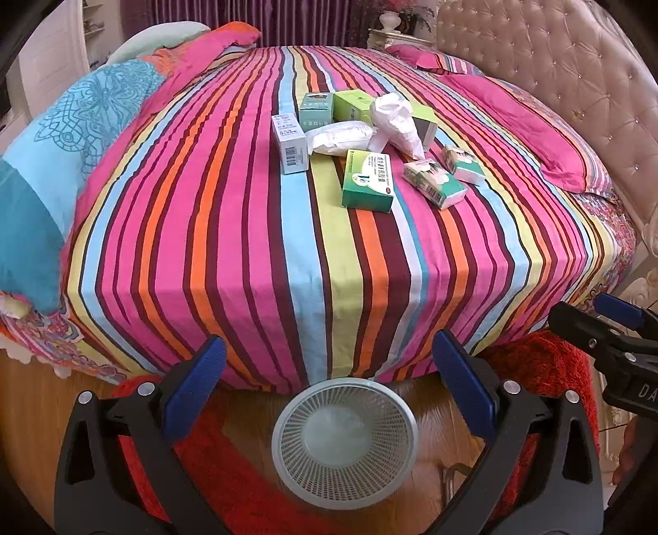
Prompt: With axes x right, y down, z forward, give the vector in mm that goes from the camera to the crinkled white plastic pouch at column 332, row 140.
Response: (4, -154, 277)

